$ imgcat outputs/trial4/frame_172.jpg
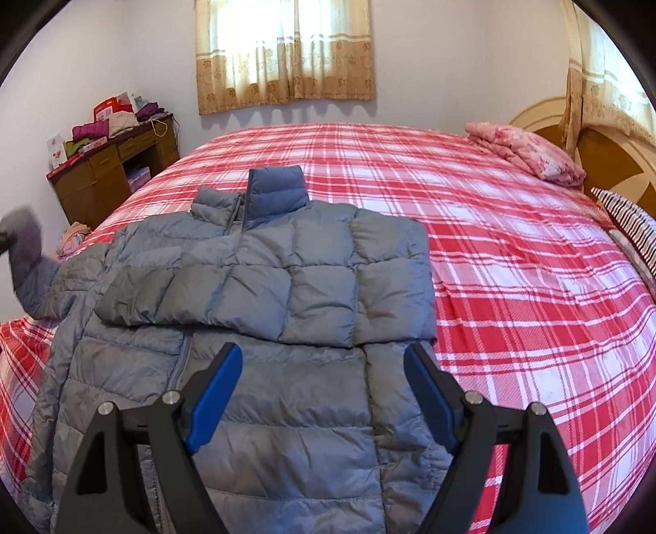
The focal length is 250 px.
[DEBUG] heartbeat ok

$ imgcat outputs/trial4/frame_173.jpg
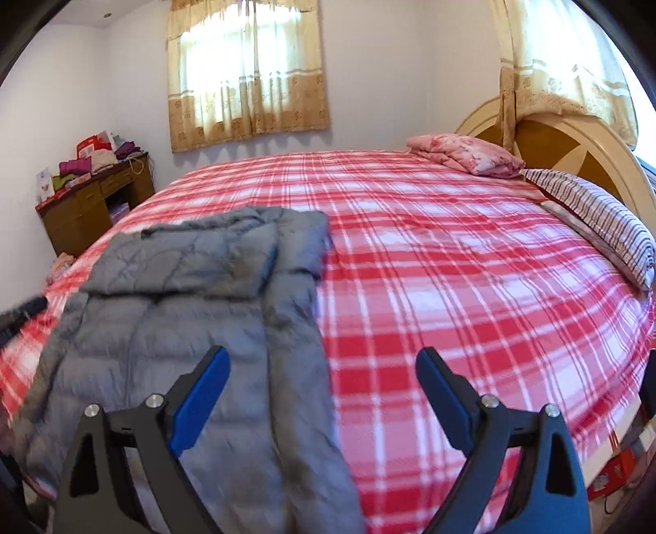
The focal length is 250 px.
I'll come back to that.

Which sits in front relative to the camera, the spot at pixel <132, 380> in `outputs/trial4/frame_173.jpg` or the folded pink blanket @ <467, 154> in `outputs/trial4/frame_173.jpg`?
The spot at pixel <132, 380> in `outputs/trial4/frame_173.jpg`.

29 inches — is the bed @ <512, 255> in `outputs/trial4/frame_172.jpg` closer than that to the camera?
Yes.

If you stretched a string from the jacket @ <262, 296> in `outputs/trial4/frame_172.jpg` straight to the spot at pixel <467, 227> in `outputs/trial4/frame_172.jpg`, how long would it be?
13.7 inches.

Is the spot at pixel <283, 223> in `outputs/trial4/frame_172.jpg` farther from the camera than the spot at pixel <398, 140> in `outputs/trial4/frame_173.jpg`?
No.

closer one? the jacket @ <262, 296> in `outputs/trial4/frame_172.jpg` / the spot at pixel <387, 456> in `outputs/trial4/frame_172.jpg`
The spot at pixel <387, 456> in `outputs/trial4/frame_172.jpg`.

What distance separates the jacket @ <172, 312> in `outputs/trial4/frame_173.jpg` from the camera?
10.4 inches.

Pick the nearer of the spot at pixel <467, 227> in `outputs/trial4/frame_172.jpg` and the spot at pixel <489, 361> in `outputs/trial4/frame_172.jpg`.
The spot at pixel <489, 361> in `outputs/trial4/frame_172.jpg`.

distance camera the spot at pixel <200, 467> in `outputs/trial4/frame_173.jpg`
5.9 inches.

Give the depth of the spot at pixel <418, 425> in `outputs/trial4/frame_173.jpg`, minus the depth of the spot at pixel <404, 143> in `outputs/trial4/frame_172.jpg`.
-24.0 inches.

